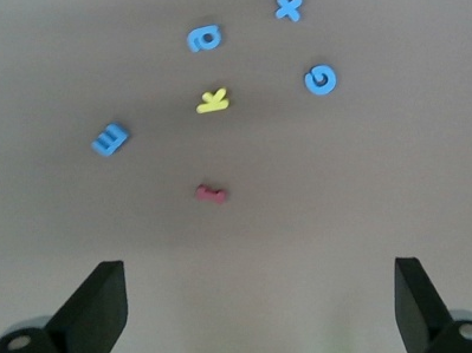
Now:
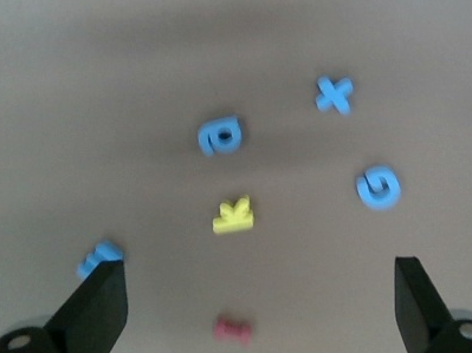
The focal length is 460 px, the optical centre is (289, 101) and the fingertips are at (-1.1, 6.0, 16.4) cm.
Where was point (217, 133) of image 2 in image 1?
[202, 35]
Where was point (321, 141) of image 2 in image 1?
[278, 43]
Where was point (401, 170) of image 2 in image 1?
[338, 67]
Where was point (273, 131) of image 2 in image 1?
[244, 34]
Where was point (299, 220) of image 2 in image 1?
[262, 104]
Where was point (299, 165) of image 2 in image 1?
[262, 61]
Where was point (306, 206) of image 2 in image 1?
[267, 93]
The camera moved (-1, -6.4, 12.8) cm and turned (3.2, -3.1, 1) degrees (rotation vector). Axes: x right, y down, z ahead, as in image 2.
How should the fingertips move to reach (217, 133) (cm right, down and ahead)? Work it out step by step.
Same point in image 1: (202, 35)
Lens distortion: small
Without the rotation = (202, 35) rotated by (-3.2, 3.1, -1) degrees = (227, 63)
Parallax in y = 63 - 133 = -70 px
Pixels from centre = 63 - 101 = -38 px
Depth = (focal length * move down - pixels from centre * move ahead) / parallax = (460 * (-6.4) - (-38) * 12.8) / (-70) = (-2944 - (-486.4)) / (-70) = -2457.6 / (-70) = 35.1 cm
Right of the camera = (x - centre x) * depth / focal length = (217 - 289) * 35.1 / 460 = -5.5 cm
Down from the camera = (y - centre y) * depth / focal length = (133 - 101) * 35.1 / 460 = 2.4 cm
From the fingertips = (right, down, depth) - fingertips = (-5.5, 2.4, 35.1) - (-1.1, 6.0, 16.4) = (-4.4, -3.6, 18.7) cm
Would closing now pinch that exact spot? no
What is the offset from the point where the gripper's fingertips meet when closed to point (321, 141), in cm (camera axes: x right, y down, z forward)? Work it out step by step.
Same point in image 1: (278, 43)
Lens distortion: small
Without the rotation = (278, 43) rotated by (-3.2, 3.1, -1) degrees = (302, 69)
Parallax in y = 69 - 141 = -72 px
Pixels from centre = 69 - 101 = -32 px
Depth = (focal length * move down - pixels from centre * move ahead) / parallax = (460 * (-6.4) - (-32) * 12.8) / (-72) = (-2944 - (-409.6)) / (-72) = -2534.4 / (-72) = 35.2 cm
Right of the camera = (x - centre x) * depth / focal length = (321 - 289) * 35.2 / 460 = 2.4 cm
Down from the camera = (y - centre y) * depth / focal length = (141 - 101) * 35.2 / 460 = 3.1 cm
From the fingertips = (right, down, depth) - fingertips = (2.4, 3.1, 35.2) - (-1.1, 6.0, 16.4) = (3.5, -2.9, 18.8) cm
Would closing now pinch that exact spot? no
